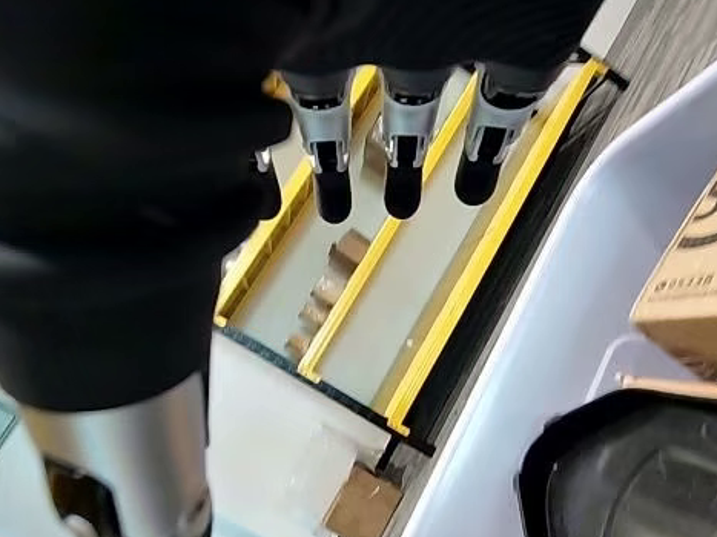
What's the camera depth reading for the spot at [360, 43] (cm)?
About 7.3 cm.
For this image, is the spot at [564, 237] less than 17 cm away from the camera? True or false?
False.
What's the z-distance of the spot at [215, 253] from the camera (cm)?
About 6.4 cm.
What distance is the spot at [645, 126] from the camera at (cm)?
About 34.2 cm.
